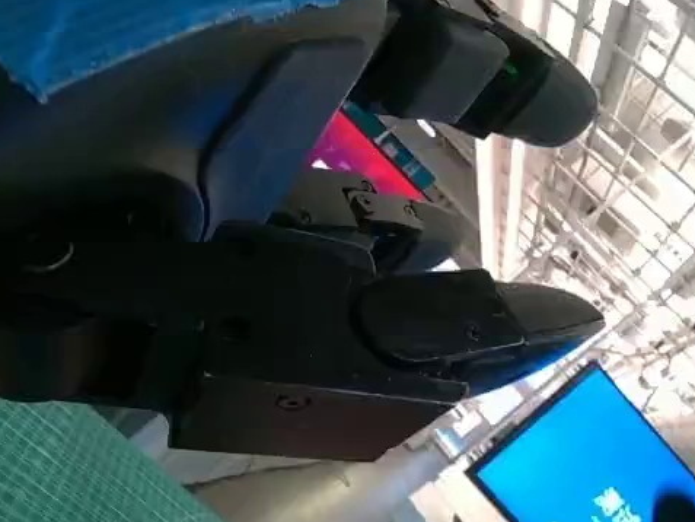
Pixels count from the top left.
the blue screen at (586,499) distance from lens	105 centimetres.
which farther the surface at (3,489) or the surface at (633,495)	The surface at (633,495).
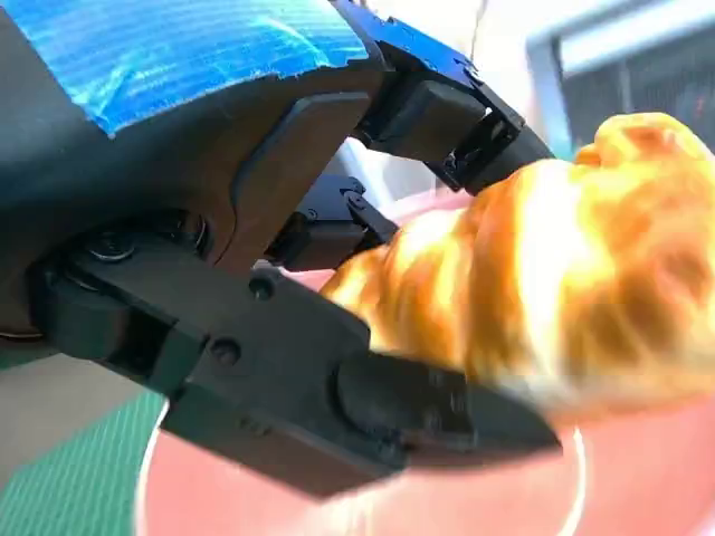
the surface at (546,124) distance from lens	109 centimetres.
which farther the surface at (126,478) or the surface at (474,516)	The surface at (126,478).
